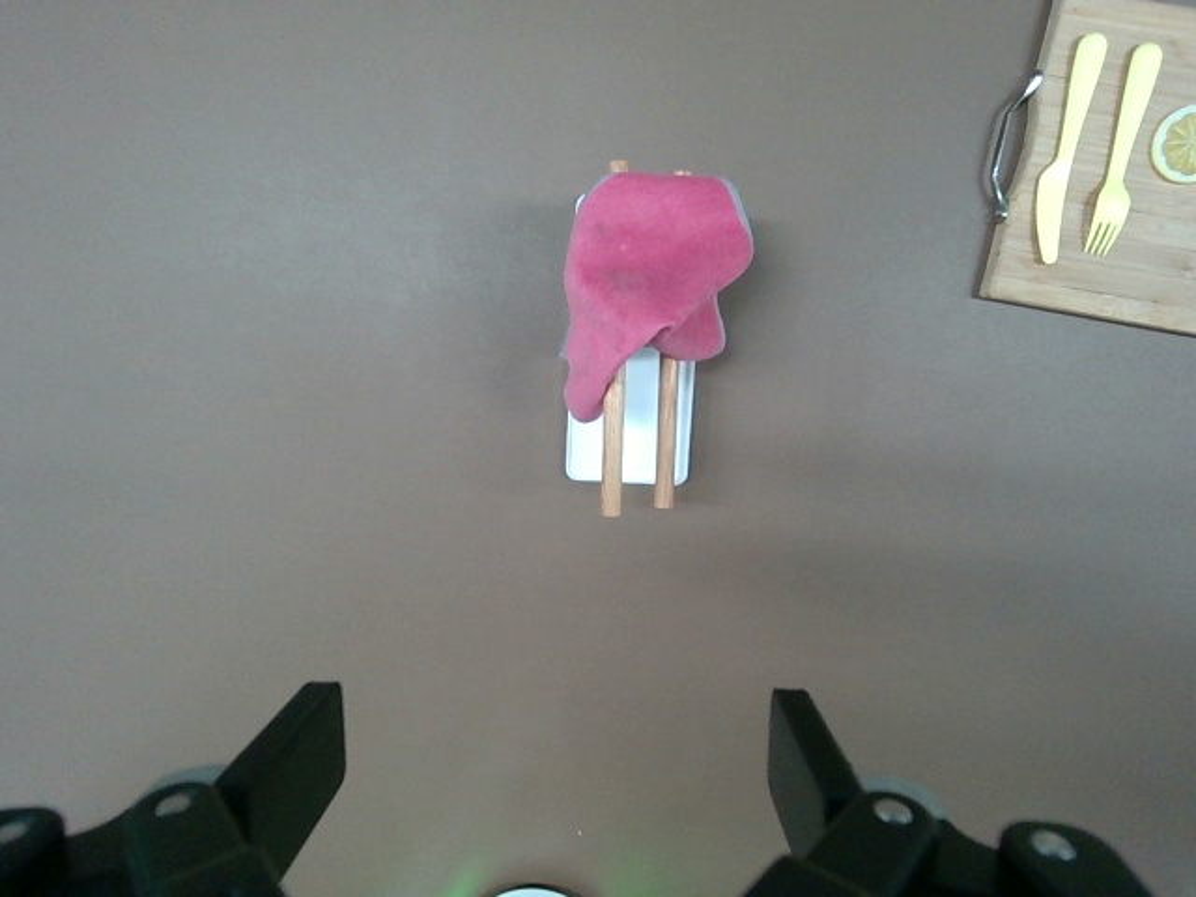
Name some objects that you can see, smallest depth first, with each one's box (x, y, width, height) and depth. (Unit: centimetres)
- pink cloth: [564, 172, 189, 250], 47.7 cm
- wooden stick: [600, 366, 26, 152], 50.2 cm
- wooden stick: [654, 355, 26, 155], 52.7 cm
- yellow knife: [1035, 32, 73, 231], 56.4 cm
- yellow fork: [1084, 43, 78, 213], 57.8 cm
- wooden tray: [979, 0, 217, 335], 59.4 cm
- white rectangular tray: [564, 348, 131, 136], 62.4 cm

